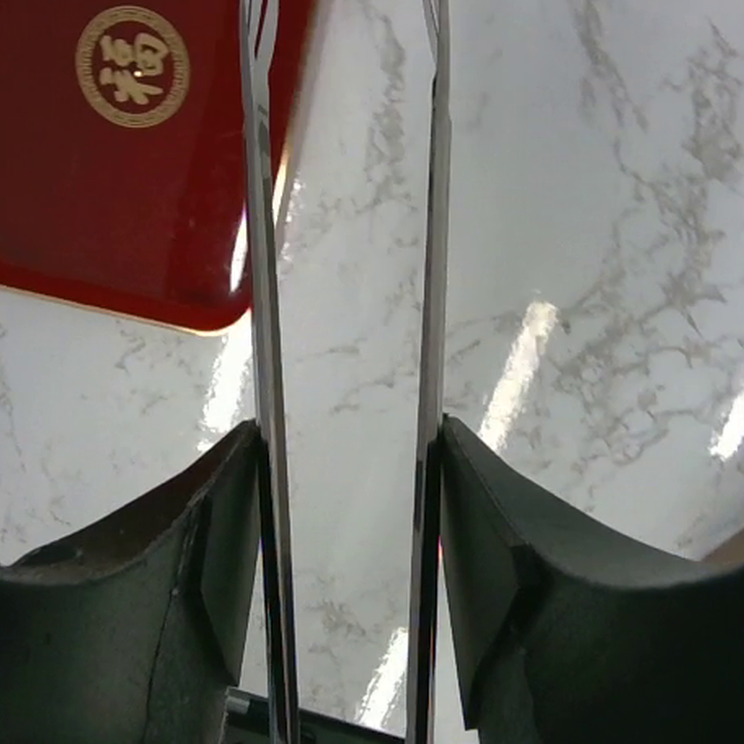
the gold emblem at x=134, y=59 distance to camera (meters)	0.310
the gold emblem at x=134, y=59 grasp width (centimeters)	5.6
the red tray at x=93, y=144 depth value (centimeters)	32.2
